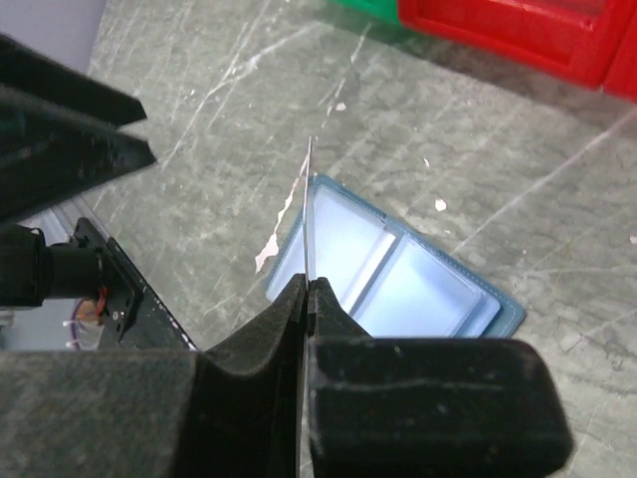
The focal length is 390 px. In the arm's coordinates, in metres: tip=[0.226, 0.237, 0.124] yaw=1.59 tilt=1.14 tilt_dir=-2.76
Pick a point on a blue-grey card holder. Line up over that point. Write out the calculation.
Blue-grey card holder: pixel (401, 286)
Spot straight below the gripper: (426, 284)
Offset right in the picture ≈ -0.016 m
Offset up in the picture ≈ -0.001 m
Picture right, in the arm's axes = (cos(yaw), sin(yaw)) = (cos(1.59), sin(1.59)) = (-0.019, 1.000)
Picture up, in the arm's axes = (-sin(yaw), cos(yaw)) = (-1.000, -0.019)
Move = offset right × picture right + offset up × picture up = -0.016 × (-0.019, 1.000) + (-0.001) × (-1.000, -0.019) = (0.001, -0.016) m
New position = tip + move = (0.226, 0.237) + (0.001, -0.016) = (0.227, 0.221) m
Distance to move = √(0.001² + (-0.016)²) = 0.016 m
Already lined up (within 0.02 m)? 0.016 < 0.02, so yes
